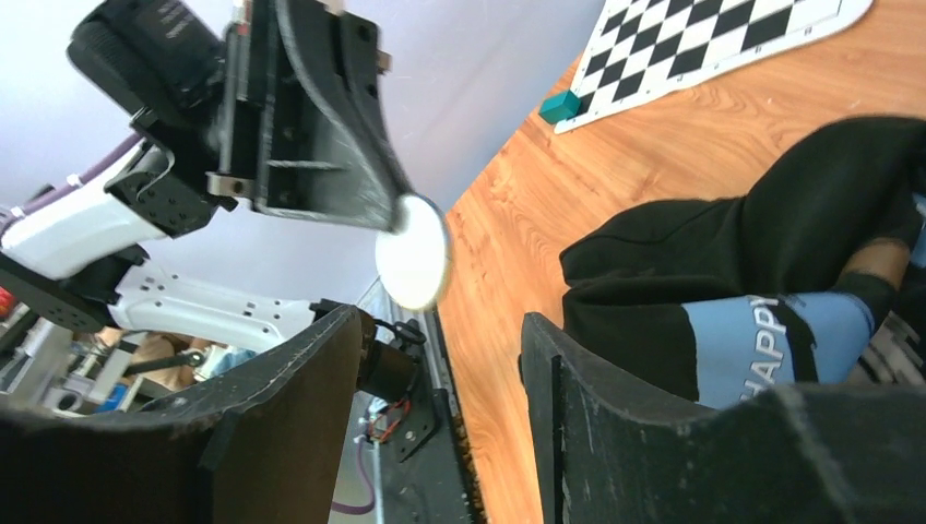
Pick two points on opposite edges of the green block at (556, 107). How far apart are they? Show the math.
Actual size ~ 5.3 cm
Opposite edges: (539, 114), (578, 100)
Size in pixels = sqrt((578 - 539)**2 + (114 - 100)**2) = 41 px
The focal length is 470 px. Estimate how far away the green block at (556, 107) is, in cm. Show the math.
Depth = focal length * actual size / size in pixels = 470 * 5.3 / 41 = 60.8 cm
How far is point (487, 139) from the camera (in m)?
0.768
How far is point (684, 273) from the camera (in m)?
0.292
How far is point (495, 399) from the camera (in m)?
0.455
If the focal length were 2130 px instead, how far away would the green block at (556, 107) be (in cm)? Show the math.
Depth = focal length * actual size / size in pixels = 2130 * 5.3 / 41 = 275.3 cm
